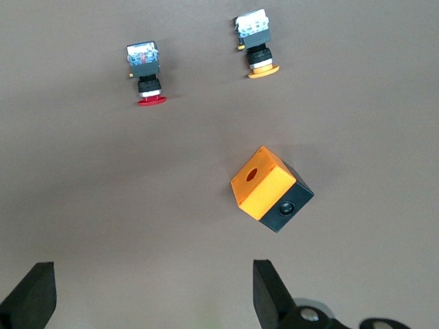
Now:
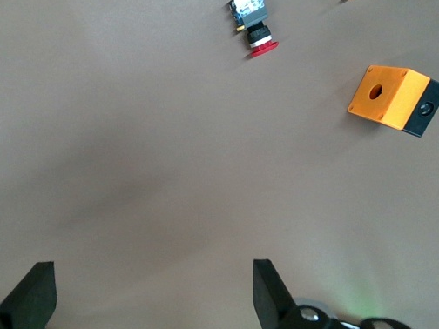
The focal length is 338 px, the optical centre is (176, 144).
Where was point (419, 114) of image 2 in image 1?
[279, 211]
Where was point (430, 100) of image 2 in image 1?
[292, 201]
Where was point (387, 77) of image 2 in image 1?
[263, 165]
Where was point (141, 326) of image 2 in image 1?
out of view
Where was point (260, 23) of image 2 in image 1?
[153, 75]
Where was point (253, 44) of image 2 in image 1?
[141, 94]
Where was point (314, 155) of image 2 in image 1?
[189, 213]
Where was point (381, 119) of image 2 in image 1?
[240, 205]
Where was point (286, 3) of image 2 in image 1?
[188, 62]
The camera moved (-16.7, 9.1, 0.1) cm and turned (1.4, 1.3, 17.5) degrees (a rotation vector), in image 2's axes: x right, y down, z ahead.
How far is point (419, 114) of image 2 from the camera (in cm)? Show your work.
In image 1: (279, 211)
Lens distortion: small
Corrected for the turn = (279, 211) rotated by (-1.4, -1.3, -17.5) degrees = (288, 186)
Shift in x = 288 - 419 = -131 px
Pixels from centre = 288 - 176 = 112 px
Depth = (focal length * move right - pixels from centre * move ahead) / shift = (338 * (-16.7) - 112 * 0.1) / (-131) = (-5644.6 - 11.2) / (-131) = -5655.8 / (-131) = 43.2 cm
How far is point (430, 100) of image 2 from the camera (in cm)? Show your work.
In image 1: (292, 201)
Lens distortion: small
Corrected for the turn = (292, 201) rotated by (-1.4, -1.3, -17.5) degrees = (297, 173)
Shift in x = 297 - 430 = -133 px
Pixels from centre = 297 - 176 = 121 px
Depth = (focal length * move right - pixels from centre * move ahead) / shift = (338 * (-16.7) - 121 * 0.1) / (-133) = (-5644.6 - 12.1) / (-133) = -5656.7 / (-133) = 42.5 cm
